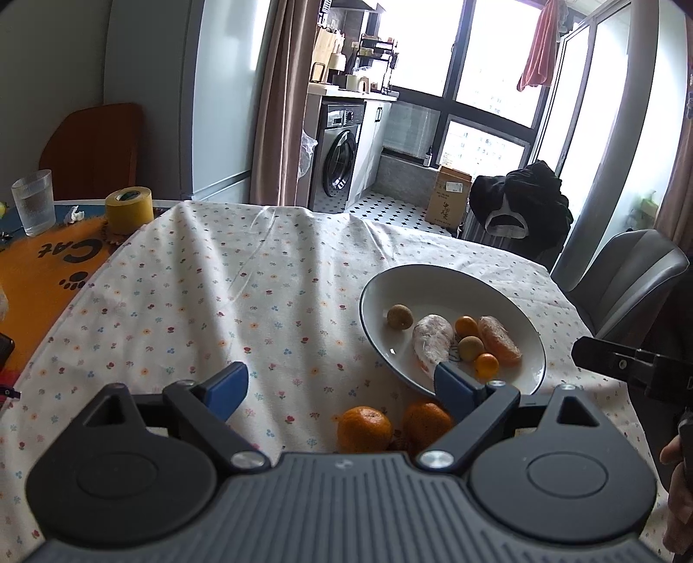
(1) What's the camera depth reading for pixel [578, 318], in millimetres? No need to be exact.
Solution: 432
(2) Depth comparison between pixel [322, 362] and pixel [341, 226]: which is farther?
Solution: pixel [341, 226]
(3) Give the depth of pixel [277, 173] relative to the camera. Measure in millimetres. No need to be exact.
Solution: 1215
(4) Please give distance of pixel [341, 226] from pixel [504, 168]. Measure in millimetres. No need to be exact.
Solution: 2593
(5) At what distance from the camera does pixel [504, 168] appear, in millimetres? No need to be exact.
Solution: 2451
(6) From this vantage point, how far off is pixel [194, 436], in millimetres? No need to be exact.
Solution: 69
